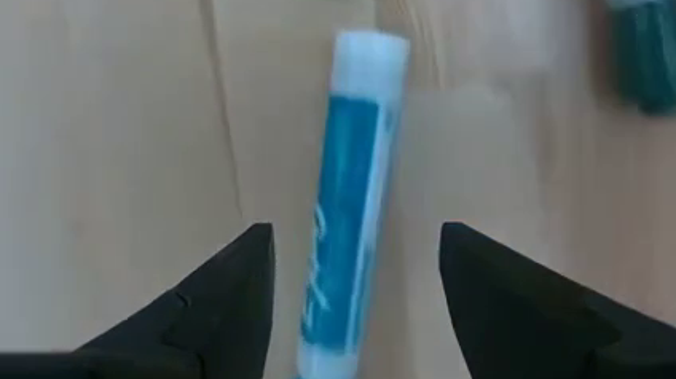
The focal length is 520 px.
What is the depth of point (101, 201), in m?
0.15
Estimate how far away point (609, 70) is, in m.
0.13
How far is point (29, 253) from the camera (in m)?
0.15
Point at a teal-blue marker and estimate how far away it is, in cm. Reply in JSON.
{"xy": [345, 212], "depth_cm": 12.6}
